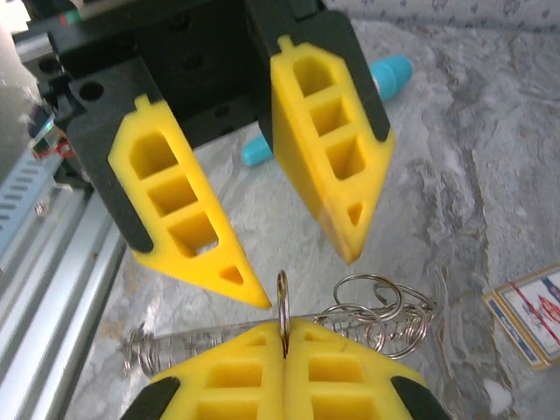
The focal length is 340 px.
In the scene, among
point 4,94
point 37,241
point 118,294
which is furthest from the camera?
point 4,94

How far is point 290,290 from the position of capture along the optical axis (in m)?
0.276

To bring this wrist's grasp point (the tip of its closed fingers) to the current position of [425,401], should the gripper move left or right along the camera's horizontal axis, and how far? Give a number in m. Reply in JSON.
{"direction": "right", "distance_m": 0.023}

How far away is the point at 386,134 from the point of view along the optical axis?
0.098m

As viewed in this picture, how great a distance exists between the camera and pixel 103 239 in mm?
298

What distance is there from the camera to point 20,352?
0.796 ft

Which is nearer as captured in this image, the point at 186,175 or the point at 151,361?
the point at 186,175

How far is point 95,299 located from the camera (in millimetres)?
267

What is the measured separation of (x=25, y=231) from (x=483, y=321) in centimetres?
39.2

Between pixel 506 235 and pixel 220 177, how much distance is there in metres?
0.276

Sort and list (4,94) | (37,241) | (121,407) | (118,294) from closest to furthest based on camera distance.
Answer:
(121,407) → (118,294) → (37,241) → (4,94)

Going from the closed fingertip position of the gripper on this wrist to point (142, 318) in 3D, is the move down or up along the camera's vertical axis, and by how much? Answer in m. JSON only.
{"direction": "down", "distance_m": 0.047}

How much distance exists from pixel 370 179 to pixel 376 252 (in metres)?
0.215

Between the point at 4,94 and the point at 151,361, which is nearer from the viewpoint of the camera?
the point at 151,361

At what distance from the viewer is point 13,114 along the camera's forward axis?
380mm

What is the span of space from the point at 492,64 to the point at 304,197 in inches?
19.72

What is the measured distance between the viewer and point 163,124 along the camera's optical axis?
0.088 metres

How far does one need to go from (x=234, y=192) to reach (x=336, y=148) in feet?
0.792

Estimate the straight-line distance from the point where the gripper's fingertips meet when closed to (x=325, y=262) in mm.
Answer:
202

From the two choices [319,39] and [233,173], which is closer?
[319,39]

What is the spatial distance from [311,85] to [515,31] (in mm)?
613

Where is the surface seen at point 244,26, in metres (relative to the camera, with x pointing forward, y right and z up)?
(0.105, -0.011, 0.057)

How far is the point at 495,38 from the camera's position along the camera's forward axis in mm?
520

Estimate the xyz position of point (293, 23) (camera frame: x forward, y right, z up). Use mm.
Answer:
(94, 3, 52)

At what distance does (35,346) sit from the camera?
245 mm

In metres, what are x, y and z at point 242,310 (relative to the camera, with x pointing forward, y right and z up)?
(0.265, -0.030, -0.077)

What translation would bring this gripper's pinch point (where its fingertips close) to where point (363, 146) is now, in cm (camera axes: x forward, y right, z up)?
(0.3, 2.2, 5.3)
